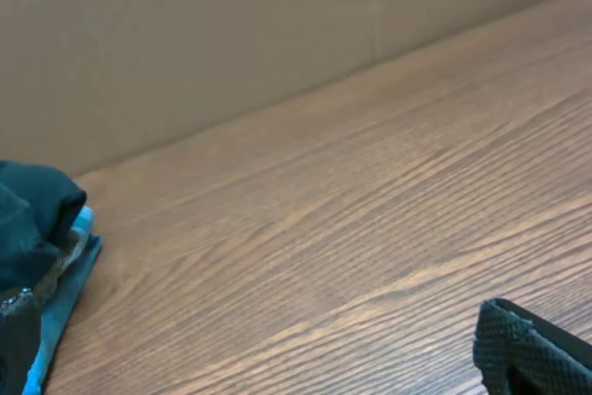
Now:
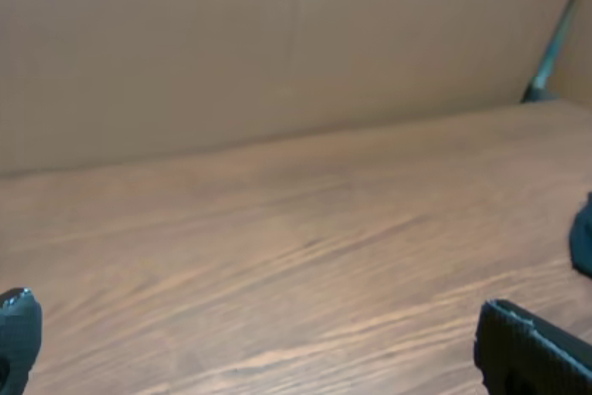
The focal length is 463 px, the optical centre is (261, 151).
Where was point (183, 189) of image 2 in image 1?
[284, 133]
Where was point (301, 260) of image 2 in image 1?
[434, 171]
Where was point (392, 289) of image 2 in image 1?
[559, 177]
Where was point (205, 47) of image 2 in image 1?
out of view
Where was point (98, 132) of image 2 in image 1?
[186, 98]
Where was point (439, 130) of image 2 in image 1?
[570, 5]
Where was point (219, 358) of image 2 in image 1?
[359, 287]
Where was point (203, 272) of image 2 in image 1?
[322, 204]
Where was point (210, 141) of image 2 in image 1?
[303, 82]
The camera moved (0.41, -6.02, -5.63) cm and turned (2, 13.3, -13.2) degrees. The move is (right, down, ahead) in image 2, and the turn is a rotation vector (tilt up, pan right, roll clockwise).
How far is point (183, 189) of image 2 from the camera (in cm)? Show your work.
Same point in image 1: (284, 133)
Lens distortion: small
Corrected for the turn = (284, 133) rotated by (-2, -13.3, 13.2) degrees = (178, 142)
Shift in y = 142 - 189 = -47 px
Pixels from centre = 142 - 151 = -9 px
Depth = (focal length × move down - pixels from centre × move ahead) / shift = (463 × (-6.02) - (-9) × (-5.63)) / (-47) = (-2787.26 - 50.67) / (-47) = -2837.93 / (-47) = 60.4 cm
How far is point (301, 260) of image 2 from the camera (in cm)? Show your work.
Same point in image 1: (434, 171)
Lens distortion: small
Corrected for the turn = (434, 171) rotated by (-2, -13.3, 13.2) degrees = (310, 211)
Shift in y = 211 - 260 = -49 px
Pixels from centre = 211 - 151 = 60 px
Depth = (focal length × move down - pixels from centre × move ahead) / shift = (463 × (-6.02) - 60 × (-5.63)) / (-49) = (-2787.26 - (-337.8)) / (-49) = -2449.46 / (-49) = 50.0 cm
